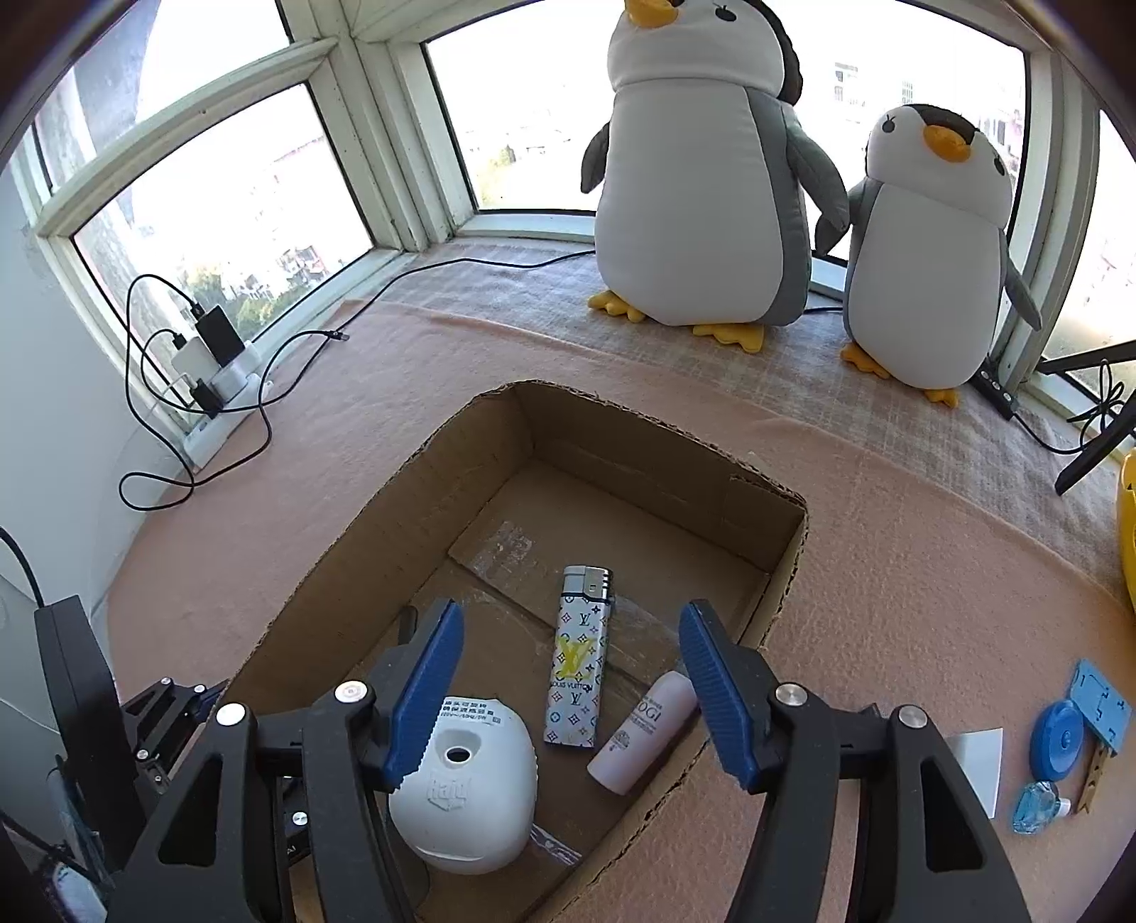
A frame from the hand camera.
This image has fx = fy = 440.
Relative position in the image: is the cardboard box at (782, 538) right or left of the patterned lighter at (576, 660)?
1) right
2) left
1
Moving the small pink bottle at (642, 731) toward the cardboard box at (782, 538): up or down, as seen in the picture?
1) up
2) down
1
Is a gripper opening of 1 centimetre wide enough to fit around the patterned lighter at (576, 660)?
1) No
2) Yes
1
